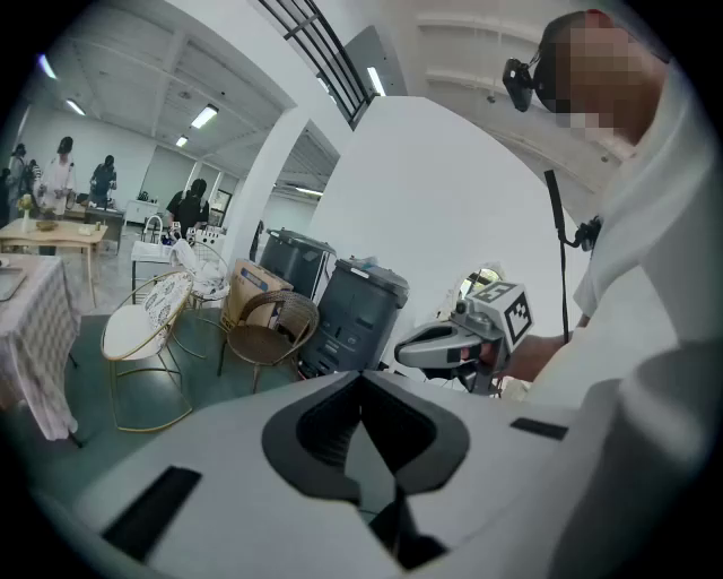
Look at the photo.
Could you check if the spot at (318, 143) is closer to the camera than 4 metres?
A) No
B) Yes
B
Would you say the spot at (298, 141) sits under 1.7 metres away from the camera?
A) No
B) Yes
A
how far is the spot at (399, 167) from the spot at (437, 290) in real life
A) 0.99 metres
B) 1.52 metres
B
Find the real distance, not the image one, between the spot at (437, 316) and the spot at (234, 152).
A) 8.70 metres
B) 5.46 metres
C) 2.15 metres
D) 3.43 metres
B
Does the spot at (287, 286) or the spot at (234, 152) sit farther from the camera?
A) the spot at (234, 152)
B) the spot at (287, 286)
A
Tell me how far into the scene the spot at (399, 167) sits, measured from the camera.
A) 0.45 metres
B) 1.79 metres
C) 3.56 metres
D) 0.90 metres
B
